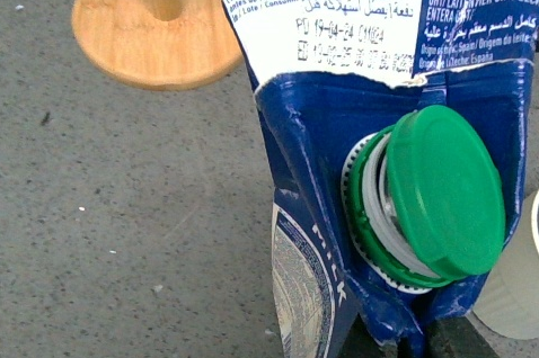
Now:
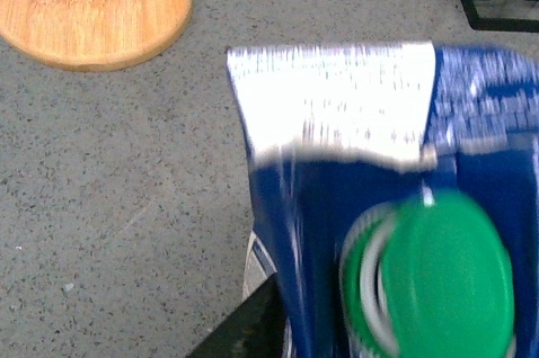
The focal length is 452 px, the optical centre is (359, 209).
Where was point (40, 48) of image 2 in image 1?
[124, 70]
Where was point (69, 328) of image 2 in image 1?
[160, 325]
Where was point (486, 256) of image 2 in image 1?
moved
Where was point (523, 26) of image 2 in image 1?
out of view
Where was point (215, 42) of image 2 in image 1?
hidden
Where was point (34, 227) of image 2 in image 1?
[125, 234]
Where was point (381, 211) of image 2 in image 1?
moved
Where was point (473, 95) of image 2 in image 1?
moved
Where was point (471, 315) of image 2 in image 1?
moved
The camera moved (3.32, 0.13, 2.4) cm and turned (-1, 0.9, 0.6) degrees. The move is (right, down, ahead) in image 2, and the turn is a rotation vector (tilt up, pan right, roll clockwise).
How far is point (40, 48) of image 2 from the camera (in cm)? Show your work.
In image 1: (124, 70)
Lens distortion: small
Without the rotation = (124, 70) rotated by (1, -0.9, -0.6) degrees = (112, 63)
Shift in x = 112 - 40 = 72 px
Pixels from centre = 112 - 359 = -247 px
Depth = (focal length * move right - pixels from centre * move ahead) / shift = (452 * 3.32 - (-247) * 2.4) / 72 = (1500.64 - (-592.8)) / 72 = 2093.44 / 72 = 29.1 cm
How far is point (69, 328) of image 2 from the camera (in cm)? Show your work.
In image 1: (160, 325)
Lens distortion: small
Without the rotation = (160, 325) rotated by (1, -0.9, -0.6) degrees = (154, 320)
Shift in x = 154 - 69 = 85 px
Pixels from centre = 154 - 359 = -205 px
Depth = (focal length * move right - pixels from centre * move ahead) / shift = (452 * 3.32 - (-205) * 2.4) / 85 = (1500.64 - (-492)) / 85 = 1992.64 / 85 = 23.4 cm
